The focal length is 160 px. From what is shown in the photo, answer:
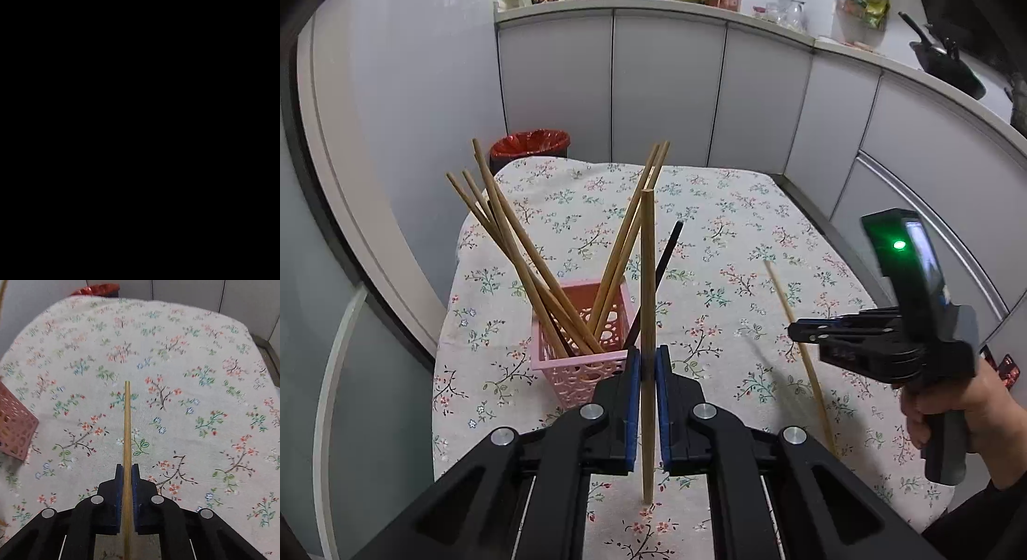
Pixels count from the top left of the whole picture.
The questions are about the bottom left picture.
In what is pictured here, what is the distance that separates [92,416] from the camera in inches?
7.86

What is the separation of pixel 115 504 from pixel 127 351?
24.5 cm

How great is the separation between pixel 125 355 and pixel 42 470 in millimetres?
215

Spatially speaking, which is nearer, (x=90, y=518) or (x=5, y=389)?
(x=90, y=518)

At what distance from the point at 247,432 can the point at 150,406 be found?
139mm

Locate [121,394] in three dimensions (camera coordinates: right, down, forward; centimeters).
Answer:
(-2.5, -3.5, 21.3)

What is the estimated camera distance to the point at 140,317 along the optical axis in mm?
309

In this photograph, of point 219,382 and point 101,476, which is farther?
point 219,382

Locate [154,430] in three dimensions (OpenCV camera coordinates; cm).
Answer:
(1.6, 1.2, 18.7)

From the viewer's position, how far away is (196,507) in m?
0.141

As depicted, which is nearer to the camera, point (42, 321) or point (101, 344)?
point (101, 344)

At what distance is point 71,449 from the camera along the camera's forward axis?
0.587 feet

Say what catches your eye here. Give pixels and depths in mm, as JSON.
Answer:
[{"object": "basket", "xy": [8, 426], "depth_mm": 141}]

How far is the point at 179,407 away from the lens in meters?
0.199

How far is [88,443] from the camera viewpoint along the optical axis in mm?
182

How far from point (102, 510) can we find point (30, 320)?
70.2 cm

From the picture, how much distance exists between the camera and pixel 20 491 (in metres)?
0.150

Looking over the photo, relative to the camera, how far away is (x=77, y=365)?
9.71 inches
